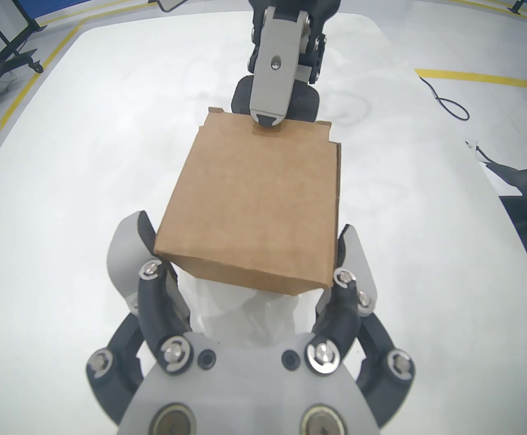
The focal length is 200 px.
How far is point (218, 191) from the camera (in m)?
0.10
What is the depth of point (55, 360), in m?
0.13
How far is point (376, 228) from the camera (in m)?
0.17
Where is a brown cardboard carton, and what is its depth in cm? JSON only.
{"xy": [251, 213], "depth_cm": 8.9}
